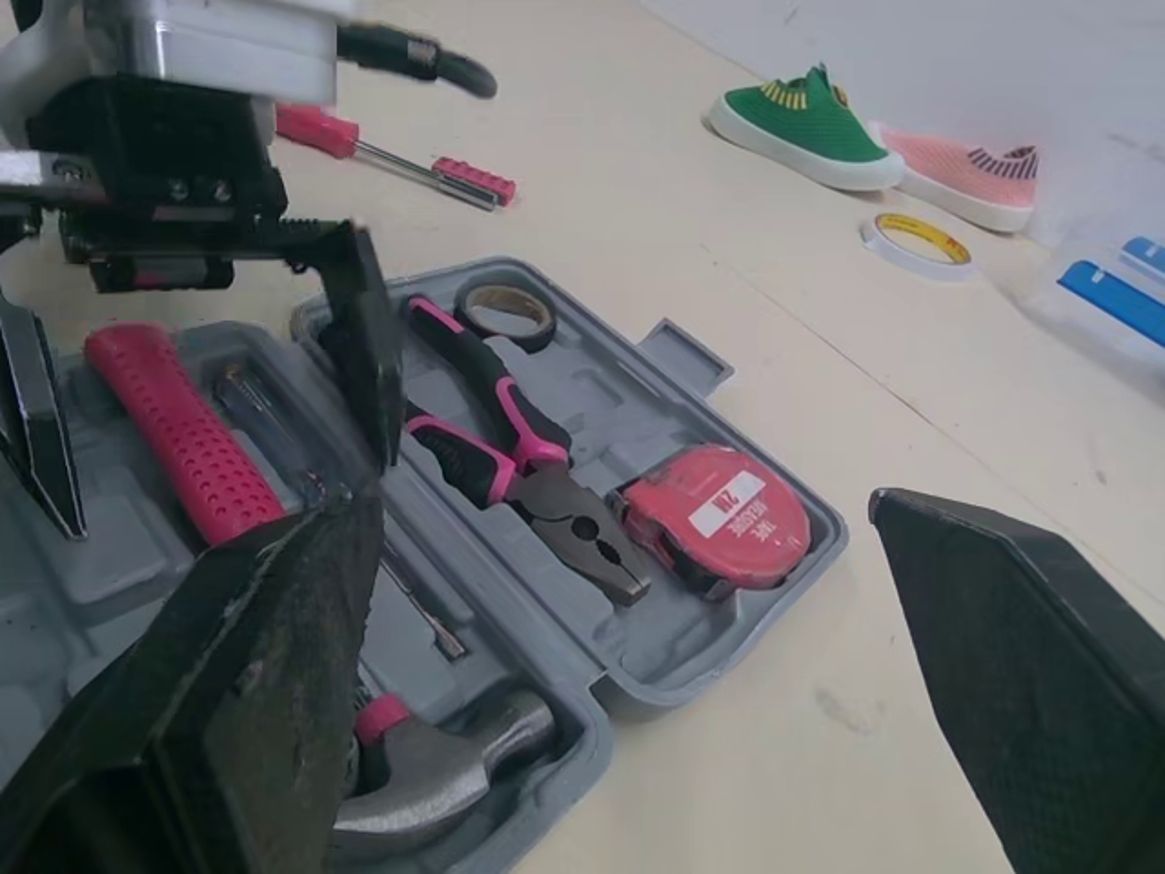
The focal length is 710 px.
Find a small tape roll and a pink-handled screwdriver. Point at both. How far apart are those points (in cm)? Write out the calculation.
Small tape roll: pixel (952, 268), depth ≈ 52.4 cm
Pink-handled screwdriver: pixel (496, 192), depth ≈ 41.2 cm
Offset in the image plane ≈ 32.8 cm
Depth offset = 52.4 − 41.2 = 11.2 cm
Straight-line distance = √(offset in the image plane² + depth offset²) = √(32.8² + 11.2²) = 34.7 cm
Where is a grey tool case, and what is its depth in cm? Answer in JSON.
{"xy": [539, 629], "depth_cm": 20.0}
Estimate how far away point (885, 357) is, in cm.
41.1
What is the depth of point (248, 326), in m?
0.253
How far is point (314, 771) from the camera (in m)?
0.070
